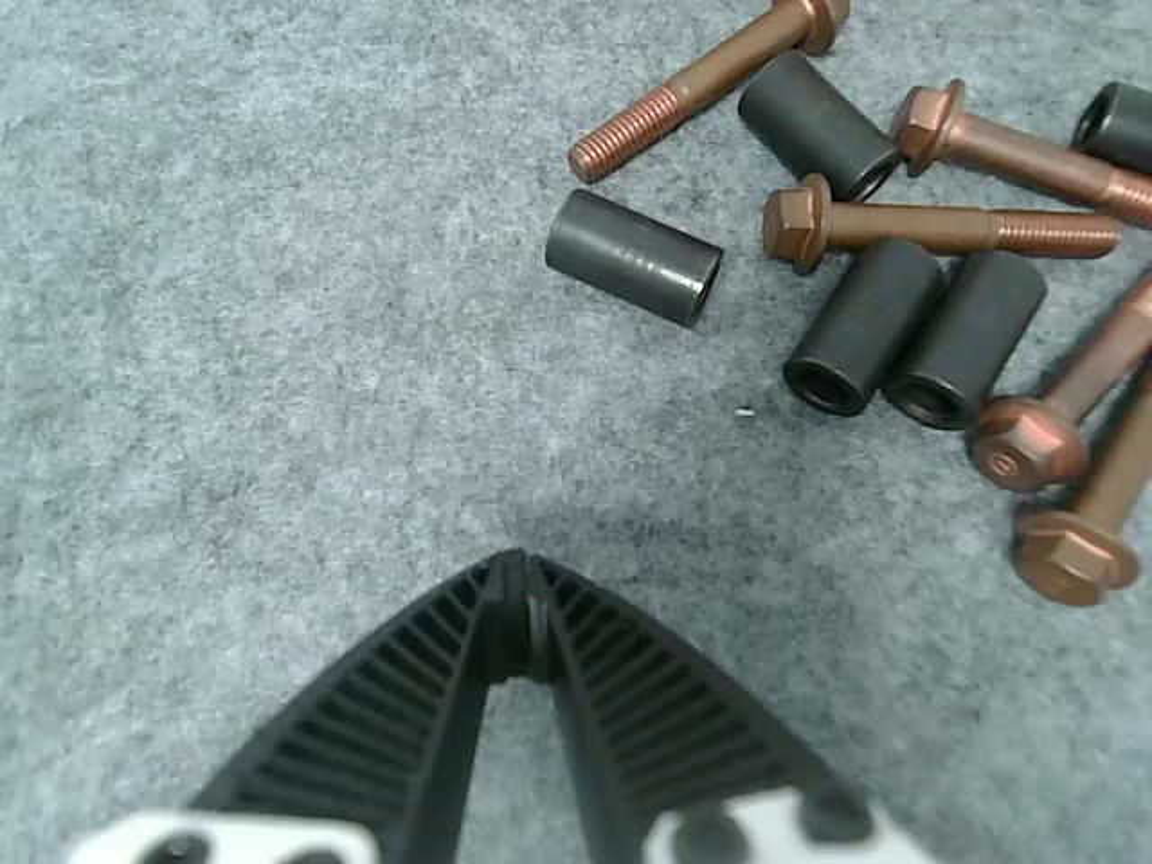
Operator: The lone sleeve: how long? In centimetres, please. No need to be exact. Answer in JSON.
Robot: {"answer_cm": 3}
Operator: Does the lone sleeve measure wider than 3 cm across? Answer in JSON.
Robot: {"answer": false}
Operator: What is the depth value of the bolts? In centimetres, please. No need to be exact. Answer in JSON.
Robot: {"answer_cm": 17}
